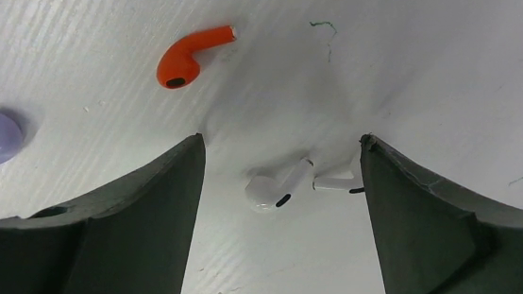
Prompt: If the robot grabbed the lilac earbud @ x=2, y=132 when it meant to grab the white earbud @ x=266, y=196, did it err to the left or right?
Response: left

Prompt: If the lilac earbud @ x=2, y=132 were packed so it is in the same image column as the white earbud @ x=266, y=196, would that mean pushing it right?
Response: yes

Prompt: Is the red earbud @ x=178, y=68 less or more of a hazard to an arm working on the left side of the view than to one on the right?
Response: more

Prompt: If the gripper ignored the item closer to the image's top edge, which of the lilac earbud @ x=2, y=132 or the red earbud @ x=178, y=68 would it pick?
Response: the lilac earbud

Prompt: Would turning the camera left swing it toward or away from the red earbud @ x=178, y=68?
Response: toward

